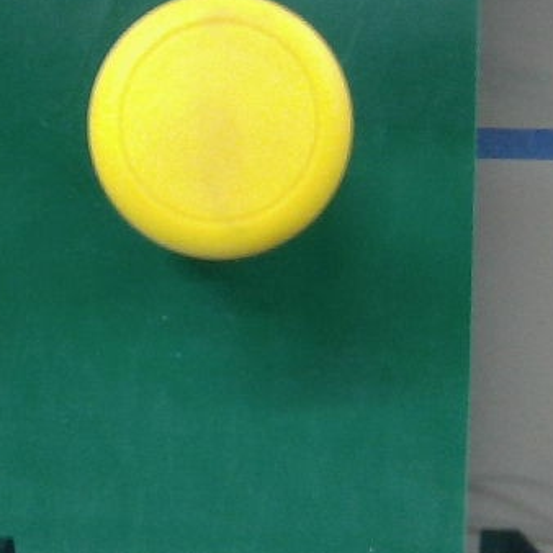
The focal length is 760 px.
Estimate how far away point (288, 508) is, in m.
0.186
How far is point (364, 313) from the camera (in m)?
0.182
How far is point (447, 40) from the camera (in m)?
0.177
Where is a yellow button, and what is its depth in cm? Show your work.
Position in the image: (220, 125)
Edges: (87, 125), (352, 125)
Apparent span = 352 - 87 = 265 px
True span: about 4.9 cm
Distance = focal length * true span / apparent span = 760 * 4.9 / 265 = 14.1 cm
